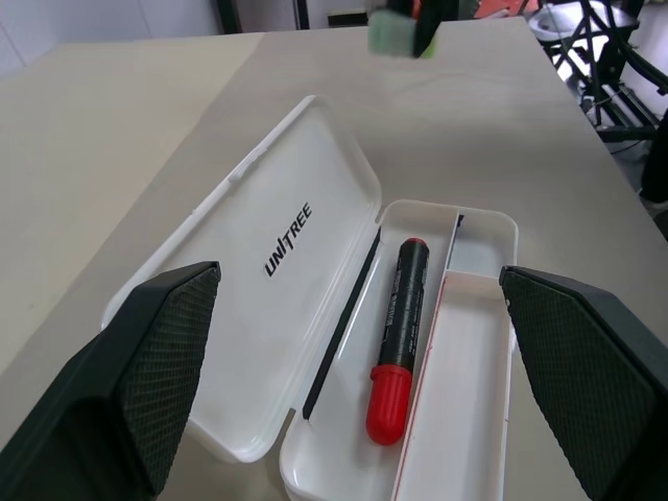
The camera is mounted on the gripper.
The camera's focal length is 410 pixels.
Prompt: Looking at the picture, what's the actual width of the red marker? [millimeters]
Response: Around 17 millimetres

